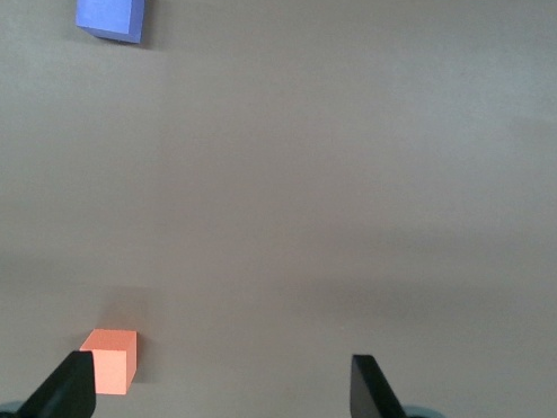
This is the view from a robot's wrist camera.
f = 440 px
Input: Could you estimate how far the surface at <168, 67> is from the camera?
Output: 22 inches.
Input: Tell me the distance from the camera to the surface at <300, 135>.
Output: 23 inches.
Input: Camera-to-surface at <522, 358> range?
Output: 27 inches.
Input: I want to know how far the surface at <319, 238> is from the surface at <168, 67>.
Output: 12 inches.
